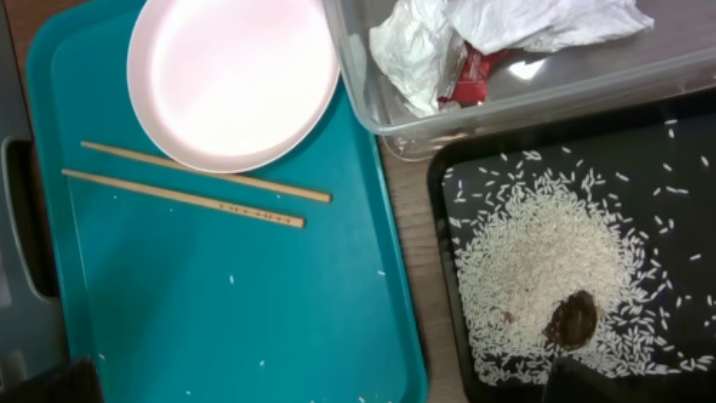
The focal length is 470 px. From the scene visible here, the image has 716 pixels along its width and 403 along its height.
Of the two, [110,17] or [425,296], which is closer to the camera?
[425,296]

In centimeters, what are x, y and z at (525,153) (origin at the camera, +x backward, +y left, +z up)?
(-34.4, -11.9, 3.4)

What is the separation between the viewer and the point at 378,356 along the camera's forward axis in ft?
1.169

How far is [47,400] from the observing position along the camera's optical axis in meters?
0.073

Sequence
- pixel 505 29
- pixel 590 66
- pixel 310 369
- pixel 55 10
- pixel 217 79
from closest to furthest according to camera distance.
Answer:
1. pixel 505 29
2. pixel 590 66
3. pixel 310 369
4. pixel 217 79
5. pixel 55 10

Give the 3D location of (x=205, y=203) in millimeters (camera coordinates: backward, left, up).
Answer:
(-385, 130, -2)

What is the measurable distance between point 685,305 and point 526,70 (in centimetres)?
18.9

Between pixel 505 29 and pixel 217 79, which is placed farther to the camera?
pixel 217 79

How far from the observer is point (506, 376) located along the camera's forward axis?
33.9cm

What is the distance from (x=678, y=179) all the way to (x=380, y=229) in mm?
202

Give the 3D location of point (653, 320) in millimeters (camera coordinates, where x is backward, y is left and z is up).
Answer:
(-324, -197, -80)

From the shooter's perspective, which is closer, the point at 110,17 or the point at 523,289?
the point at 523,289

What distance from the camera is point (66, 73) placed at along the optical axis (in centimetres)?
41.9

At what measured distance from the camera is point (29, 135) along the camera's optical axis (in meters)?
0.422

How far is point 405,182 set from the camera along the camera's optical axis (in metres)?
0.360

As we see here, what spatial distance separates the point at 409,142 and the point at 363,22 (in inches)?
3.98

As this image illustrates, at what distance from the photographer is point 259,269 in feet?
1.232

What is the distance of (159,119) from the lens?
38.5cm

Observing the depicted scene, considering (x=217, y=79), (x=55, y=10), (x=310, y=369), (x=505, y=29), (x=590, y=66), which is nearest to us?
(x=505, y=29)

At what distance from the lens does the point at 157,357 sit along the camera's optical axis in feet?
1.275

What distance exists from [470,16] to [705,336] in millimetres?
259

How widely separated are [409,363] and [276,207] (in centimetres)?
15.9

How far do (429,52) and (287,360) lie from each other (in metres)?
0.259
